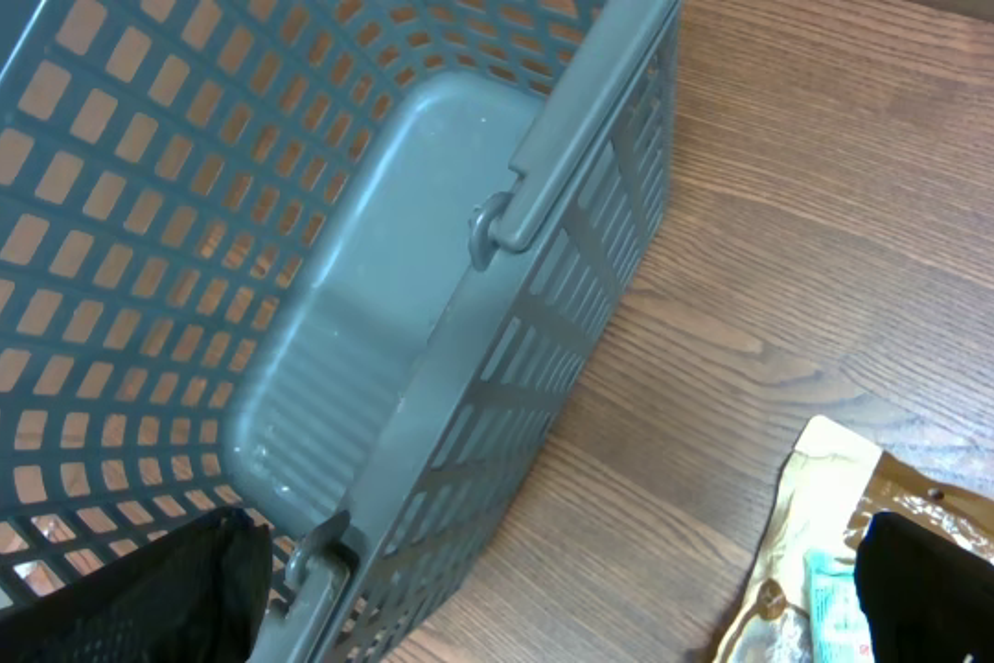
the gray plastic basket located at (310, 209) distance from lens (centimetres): 43.9
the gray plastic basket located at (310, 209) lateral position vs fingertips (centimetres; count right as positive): -17.6
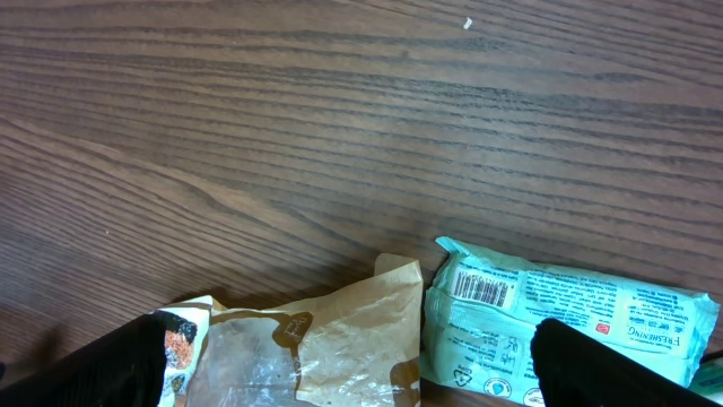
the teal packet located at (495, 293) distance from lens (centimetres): 18.0
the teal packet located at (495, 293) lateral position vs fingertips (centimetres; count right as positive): 6.7
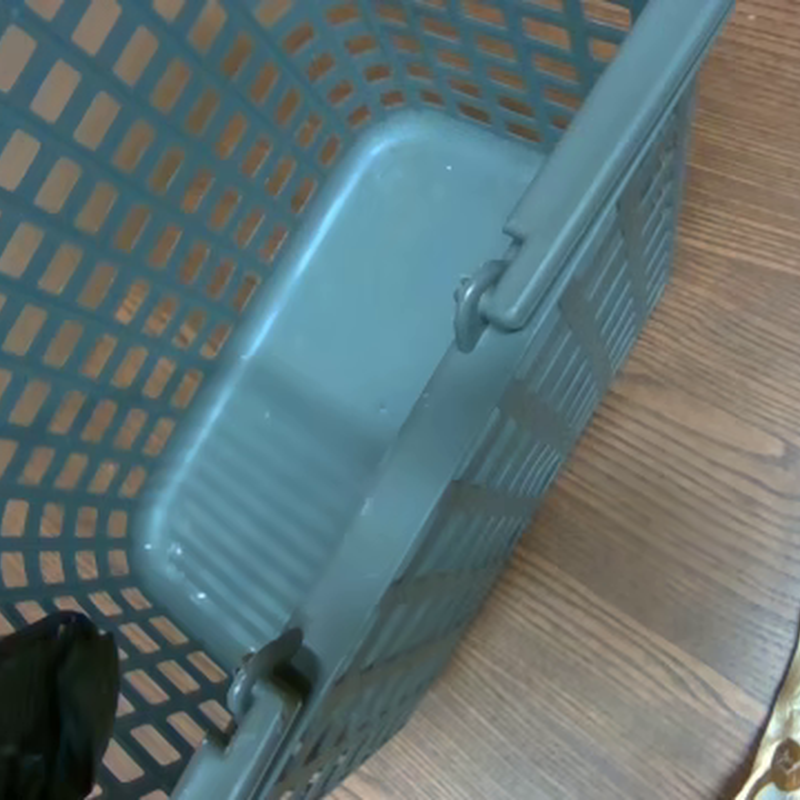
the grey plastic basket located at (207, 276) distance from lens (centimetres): 43.9
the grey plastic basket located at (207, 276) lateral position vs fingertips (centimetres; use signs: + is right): -15.0
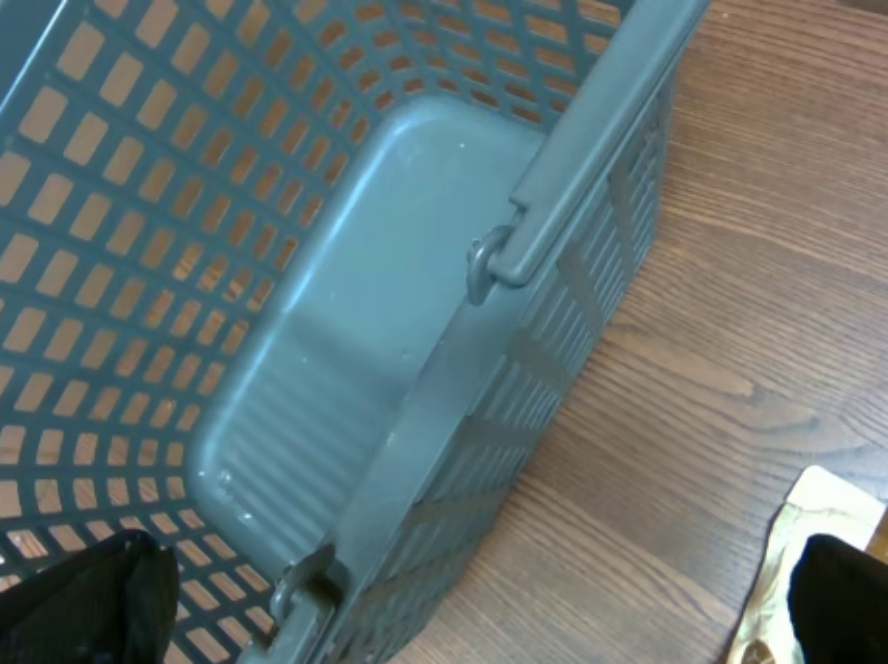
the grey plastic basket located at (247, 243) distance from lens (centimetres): 43.6
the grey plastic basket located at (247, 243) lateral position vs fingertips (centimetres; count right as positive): -15.2
